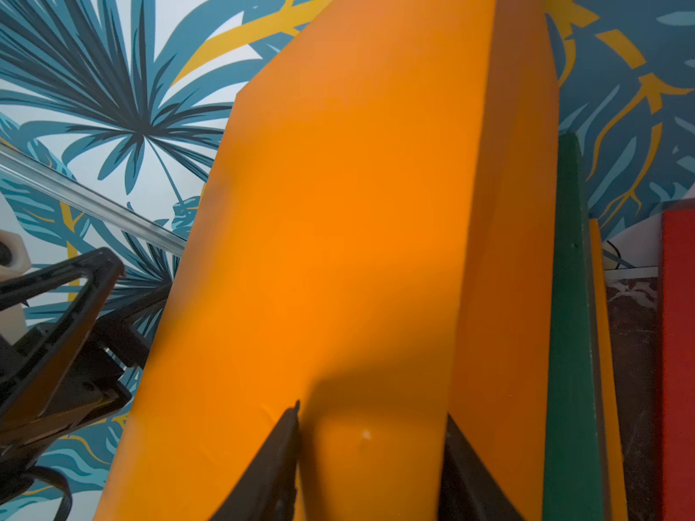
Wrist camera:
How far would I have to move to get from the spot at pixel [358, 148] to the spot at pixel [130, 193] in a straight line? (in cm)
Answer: 62.0
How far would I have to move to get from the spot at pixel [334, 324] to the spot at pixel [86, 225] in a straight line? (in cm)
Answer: 72.7
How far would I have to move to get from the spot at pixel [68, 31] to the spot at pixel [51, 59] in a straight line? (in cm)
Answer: 6.3
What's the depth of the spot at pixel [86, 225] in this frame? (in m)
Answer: 0.608
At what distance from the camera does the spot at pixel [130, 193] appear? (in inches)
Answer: 22.5
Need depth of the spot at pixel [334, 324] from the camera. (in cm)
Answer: 9.6
